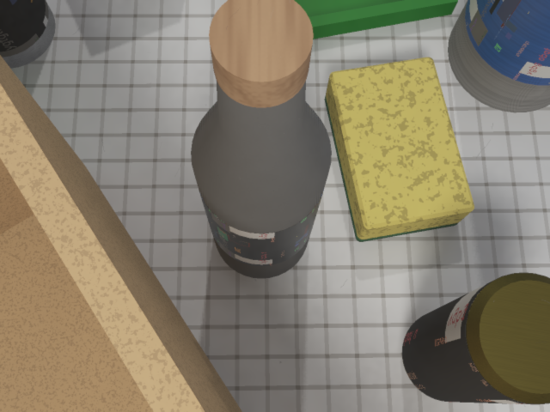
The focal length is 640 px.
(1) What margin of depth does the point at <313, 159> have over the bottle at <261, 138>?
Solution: 3.3 centimetres
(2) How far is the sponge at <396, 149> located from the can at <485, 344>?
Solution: 15.7 centimetres
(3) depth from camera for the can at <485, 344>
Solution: 25.7 centimetres
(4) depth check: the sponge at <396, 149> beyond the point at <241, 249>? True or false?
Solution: true
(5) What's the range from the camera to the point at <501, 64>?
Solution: 39.0 centimetres
